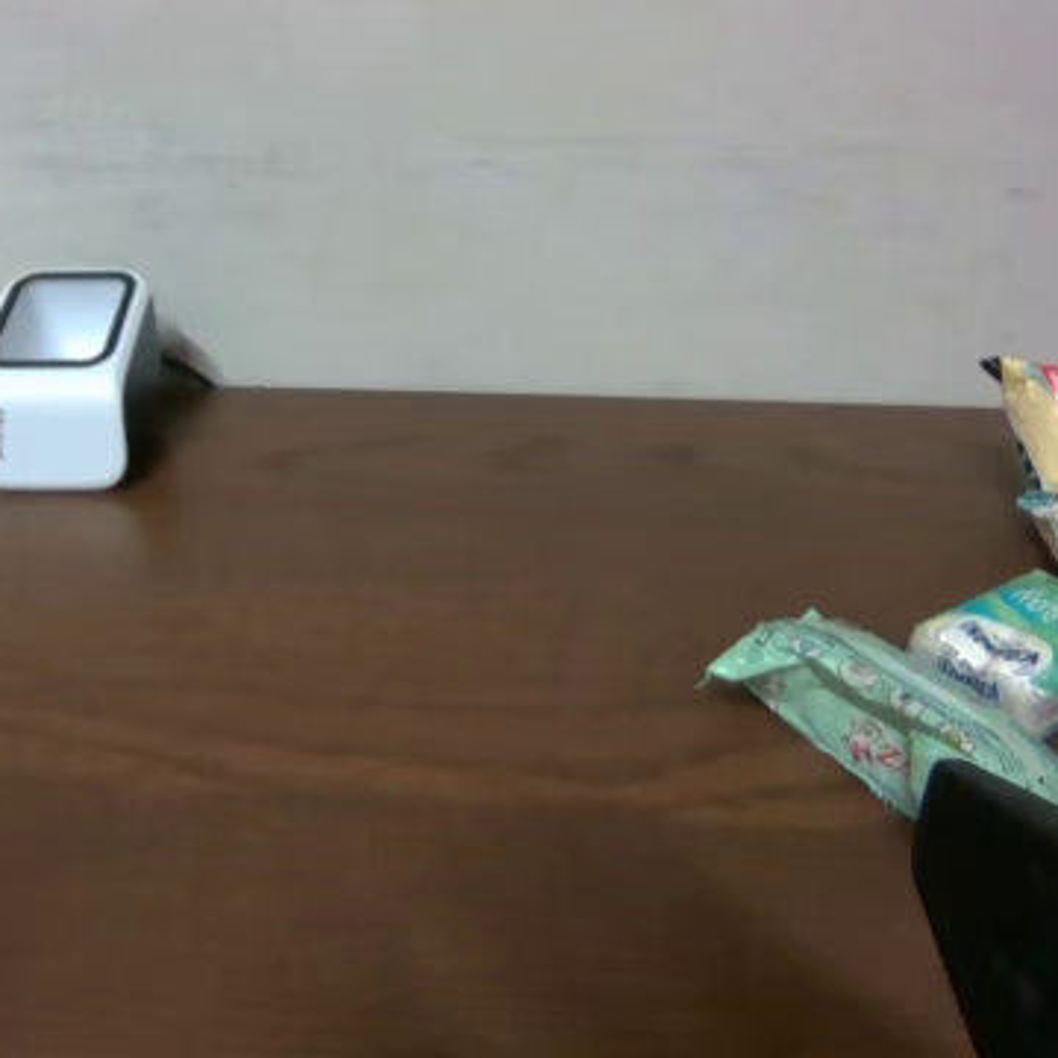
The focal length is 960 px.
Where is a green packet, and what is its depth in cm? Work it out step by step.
Pixel: (877, 709)
Edge pixels: (879, 798), (949, 683)
Size in the image = sqrt((949 - 879)^2 + (798 - 683)^2) = 135 px
Real size: about 4.4 cm
Distance = focal length * real size / size in the image = 960 * 4.4 / 135 = 31.3 cm
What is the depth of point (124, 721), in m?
0.354
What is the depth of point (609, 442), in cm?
54.5
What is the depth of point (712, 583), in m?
0.422
